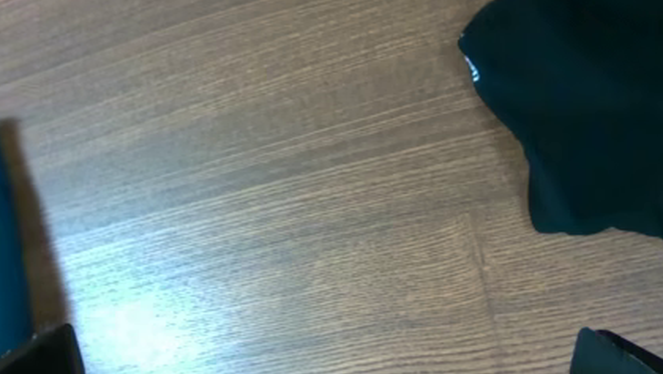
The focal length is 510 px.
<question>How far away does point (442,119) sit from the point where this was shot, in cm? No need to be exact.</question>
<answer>About 30 centimeters</answer>
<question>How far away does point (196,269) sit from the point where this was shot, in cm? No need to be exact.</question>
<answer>About 32 centimeters</answer>
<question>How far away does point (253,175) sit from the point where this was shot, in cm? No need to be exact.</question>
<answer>About 32 centimeters</answer>
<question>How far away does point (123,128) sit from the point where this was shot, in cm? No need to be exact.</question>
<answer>About 36 centimeters</answer>
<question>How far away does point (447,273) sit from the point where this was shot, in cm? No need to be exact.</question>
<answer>About 28 centimeters</answer>
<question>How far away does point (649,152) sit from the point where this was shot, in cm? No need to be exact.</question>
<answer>About 25 centimeters</answer>
